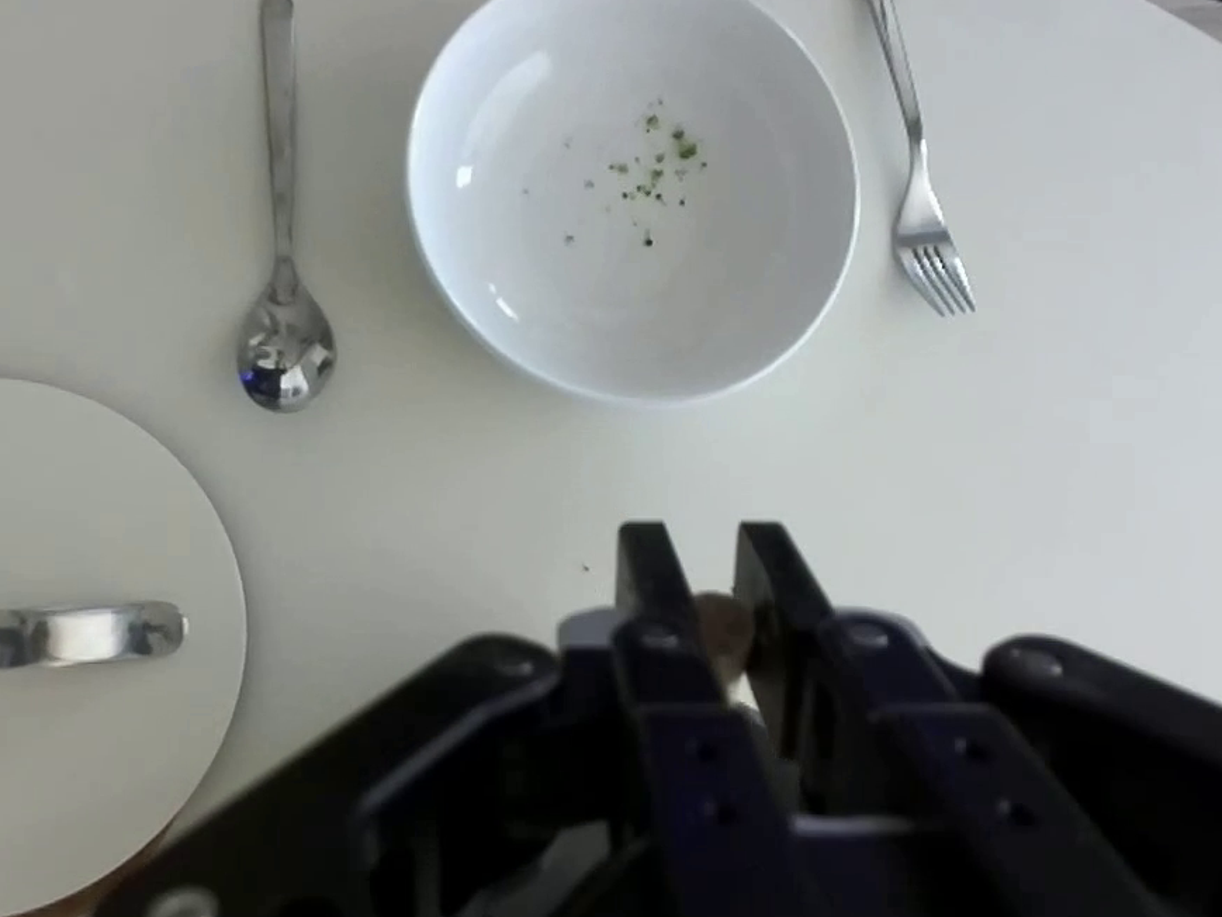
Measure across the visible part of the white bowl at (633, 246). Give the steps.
Physical size ≈ 17.8 cm
Opposite edges: (408, 186), (855, 186)
Size in the image = 855 - 408 = 447 px
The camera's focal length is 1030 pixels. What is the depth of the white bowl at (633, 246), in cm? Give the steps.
Distance = focal length · physical size / size in the image = 1030 · 17.8 / 447 = 41.0 cm
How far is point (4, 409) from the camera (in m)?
0.41
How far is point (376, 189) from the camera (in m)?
0.44
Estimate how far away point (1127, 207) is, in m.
0.48
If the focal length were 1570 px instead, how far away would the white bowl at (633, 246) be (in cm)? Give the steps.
Distance = focal length · physical size / size in the image = 1570 · 17.8 / 447 = 62.5 cm
